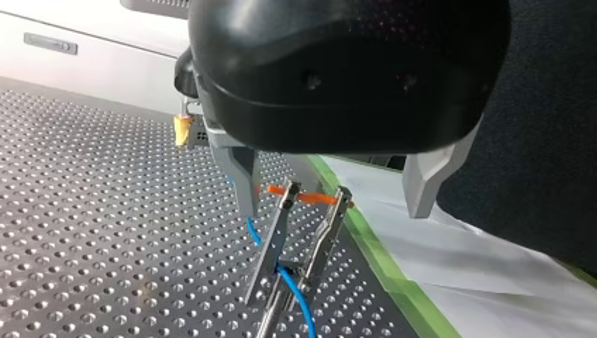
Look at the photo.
Say the depth of the clip @ <303, 233>. I need it in centimeters. Return JSON.
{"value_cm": 50.5}
i need the depth for point <3, 173>
I need it in centimeters. Return JSON.
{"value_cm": 42.0}
So which is further, point <283, 178> or point <517, 90>? Return JSON.
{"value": "point <517, 90>"}
